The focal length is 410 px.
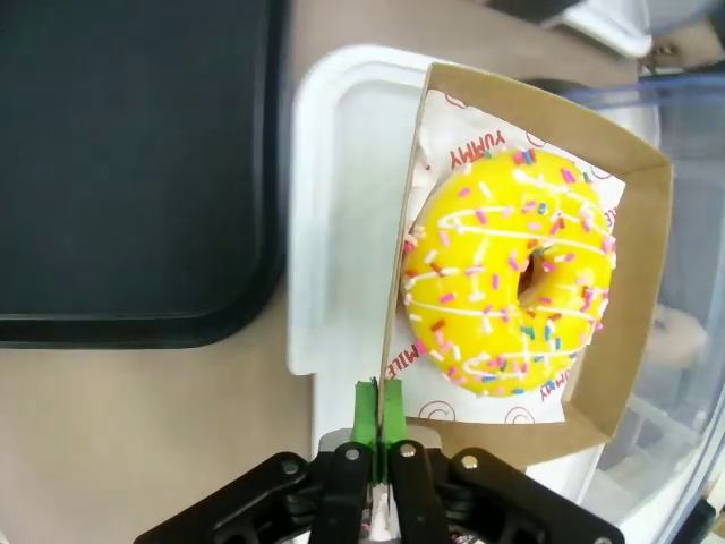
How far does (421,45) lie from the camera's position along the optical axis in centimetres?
22.2

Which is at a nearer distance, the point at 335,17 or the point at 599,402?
the point at 599,402

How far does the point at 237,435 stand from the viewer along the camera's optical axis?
0.242 m

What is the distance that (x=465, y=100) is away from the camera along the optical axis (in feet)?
0.454

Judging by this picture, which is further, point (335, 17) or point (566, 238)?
point (335, 17)

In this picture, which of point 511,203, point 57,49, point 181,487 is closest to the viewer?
point 511,203

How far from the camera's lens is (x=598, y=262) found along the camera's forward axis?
0.136 metres

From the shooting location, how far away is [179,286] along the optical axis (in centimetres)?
21.2

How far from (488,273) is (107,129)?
20.3cm

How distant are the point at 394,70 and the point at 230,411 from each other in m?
0.221

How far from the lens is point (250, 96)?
201 mm

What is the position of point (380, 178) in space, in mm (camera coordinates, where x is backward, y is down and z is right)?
(-221, -56, 9)

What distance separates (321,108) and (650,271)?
0.587 feet

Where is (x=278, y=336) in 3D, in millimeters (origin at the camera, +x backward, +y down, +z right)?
(-236, 33, -50)

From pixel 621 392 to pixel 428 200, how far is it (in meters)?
0.136

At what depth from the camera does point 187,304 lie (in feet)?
0.708

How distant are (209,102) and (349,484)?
19.6 centimetres

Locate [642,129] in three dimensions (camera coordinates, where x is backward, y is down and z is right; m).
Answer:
(-0.288, -0.135, 0.250)

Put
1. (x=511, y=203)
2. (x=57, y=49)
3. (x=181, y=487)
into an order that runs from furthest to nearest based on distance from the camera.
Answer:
(x=181, y=487) > (x=57, y=49) > (x=511, y=203)

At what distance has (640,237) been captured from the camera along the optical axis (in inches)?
6.35

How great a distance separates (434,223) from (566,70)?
236 mm

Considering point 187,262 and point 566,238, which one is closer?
point 566,238

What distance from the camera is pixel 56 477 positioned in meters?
0.208
